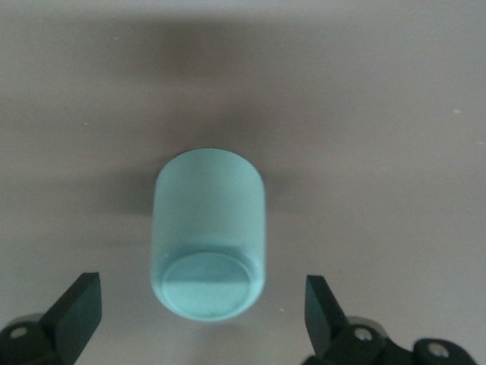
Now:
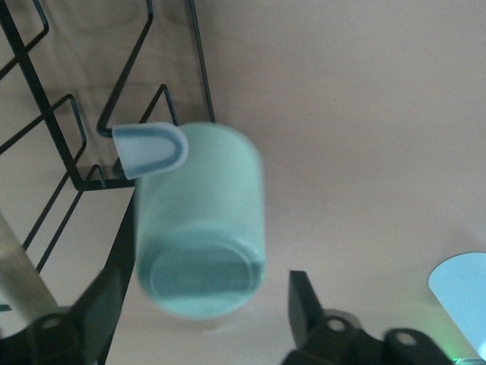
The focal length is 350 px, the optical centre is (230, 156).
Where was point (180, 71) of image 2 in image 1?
out of view
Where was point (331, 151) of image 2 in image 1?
[5, 293]
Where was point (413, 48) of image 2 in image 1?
[46, 199]
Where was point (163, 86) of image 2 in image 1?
out of view
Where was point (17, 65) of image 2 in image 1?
out of view
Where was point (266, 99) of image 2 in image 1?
out of view
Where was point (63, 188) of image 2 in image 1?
out of view
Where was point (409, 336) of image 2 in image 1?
on the gripper
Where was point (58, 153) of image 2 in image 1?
out of view
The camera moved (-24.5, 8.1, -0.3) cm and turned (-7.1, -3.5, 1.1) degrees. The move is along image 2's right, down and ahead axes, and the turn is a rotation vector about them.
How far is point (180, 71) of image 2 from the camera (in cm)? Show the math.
In image 1: out of view, so can't triangulate
Estimated depth ~ 25.9 cm
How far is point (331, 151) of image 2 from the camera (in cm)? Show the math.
In image 1: (5, 293)
Lens distortion: small
Without the rotation = (5, 293) rotated by (7.1, 3.5, -1.1) degrees = (44, 245)
Disparity in x = 44 - 331 = -287 px
Pixels from centre = 44 - 230 = -186 px
Depth = (focal length * move right - pixels from centre * move ahead) / disparity = (350 * (-24.5) - (-186) * (-0.3)) / (-287) = (-8575 - 55.8) / (-287) = -8630.8 / (-287) = 30.1 cm
